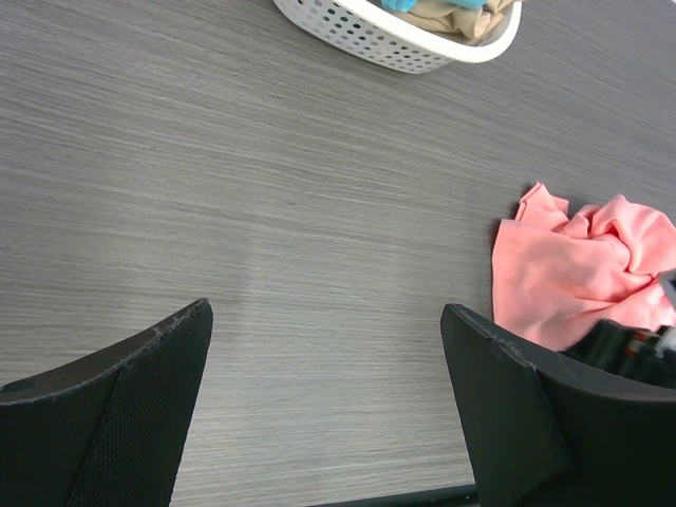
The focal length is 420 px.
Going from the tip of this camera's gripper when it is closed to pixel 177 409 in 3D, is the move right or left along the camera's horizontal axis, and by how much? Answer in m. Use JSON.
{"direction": "left", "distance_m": 0.041}

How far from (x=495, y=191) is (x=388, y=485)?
0.315 m

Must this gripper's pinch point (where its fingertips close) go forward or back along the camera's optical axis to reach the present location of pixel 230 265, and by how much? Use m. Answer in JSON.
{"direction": "forward", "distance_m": 0.172}

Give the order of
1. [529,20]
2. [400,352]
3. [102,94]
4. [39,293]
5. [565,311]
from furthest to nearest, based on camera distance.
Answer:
[529,20] > [565,311] > [400,352] > [102,94] > [39,293]

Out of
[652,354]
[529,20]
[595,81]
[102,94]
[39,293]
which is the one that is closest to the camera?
[39,293]

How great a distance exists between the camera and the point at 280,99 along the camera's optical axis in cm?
34.9

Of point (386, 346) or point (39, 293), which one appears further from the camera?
point (386, 346)

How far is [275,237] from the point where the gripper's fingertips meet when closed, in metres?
0.198

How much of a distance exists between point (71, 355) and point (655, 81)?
0.810m

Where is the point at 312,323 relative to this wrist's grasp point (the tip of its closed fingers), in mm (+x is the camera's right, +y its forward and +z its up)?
(-19, 199, -39)

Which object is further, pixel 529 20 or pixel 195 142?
pixel 529 20

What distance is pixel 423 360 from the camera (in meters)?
0.395

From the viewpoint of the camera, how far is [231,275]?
32.1cm

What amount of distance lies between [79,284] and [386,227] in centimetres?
24.9

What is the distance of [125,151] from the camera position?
0.294m

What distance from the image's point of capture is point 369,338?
37.1cm

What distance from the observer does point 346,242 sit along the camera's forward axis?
1.205 feet

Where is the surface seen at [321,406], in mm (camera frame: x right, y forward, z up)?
(-15, 346, -126)

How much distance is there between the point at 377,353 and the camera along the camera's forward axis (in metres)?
0.374

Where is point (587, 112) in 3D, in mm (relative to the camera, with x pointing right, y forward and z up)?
(326, 538, 188)

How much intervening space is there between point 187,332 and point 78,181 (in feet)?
0.722

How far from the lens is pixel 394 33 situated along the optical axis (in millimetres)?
305

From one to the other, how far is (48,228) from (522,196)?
451 mm

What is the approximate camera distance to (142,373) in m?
0.091

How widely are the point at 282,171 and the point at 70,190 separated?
0.153 metres

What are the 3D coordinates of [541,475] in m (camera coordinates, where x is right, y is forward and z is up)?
(0.039, 0.079, -0.042)

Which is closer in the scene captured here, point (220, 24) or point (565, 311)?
point (220, 24)
